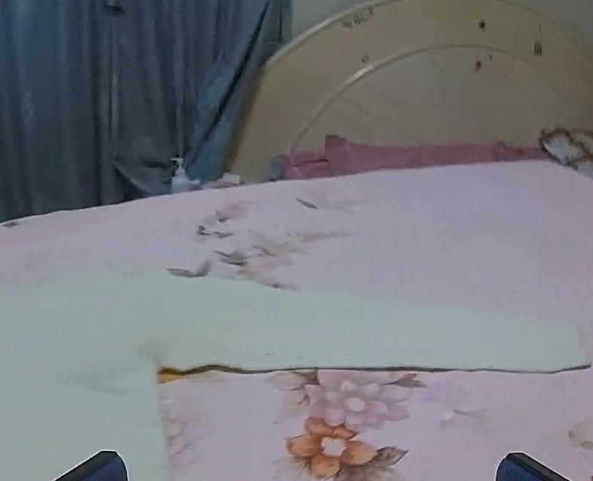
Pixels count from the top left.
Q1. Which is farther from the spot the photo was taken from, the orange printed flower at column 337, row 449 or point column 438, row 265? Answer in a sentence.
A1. Of the two, the orange printed flower at column 337, row 449 and point column 438, row 265, the farther is point column 438, row 265.

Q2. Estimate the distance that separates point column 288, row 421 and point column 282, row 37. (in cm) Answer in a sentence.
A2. A string stretched from point column 288, row 421 to point column 282, row 37 would measure 159.1 centimetres.

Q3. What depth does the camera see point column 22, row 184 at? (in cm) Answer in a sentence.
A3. Along the camera's viewing axis, point column 22, row 184 is 166.2 centimetres out.

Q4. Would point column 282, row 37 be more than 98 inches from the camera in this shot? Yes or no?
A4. no

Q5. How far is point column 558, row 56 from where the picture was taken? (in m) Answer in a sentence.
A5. The camera sees point column 558, row 56 at a depth of 1.985 metres.

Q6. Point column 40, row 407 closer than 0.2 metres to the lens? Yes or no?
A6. no

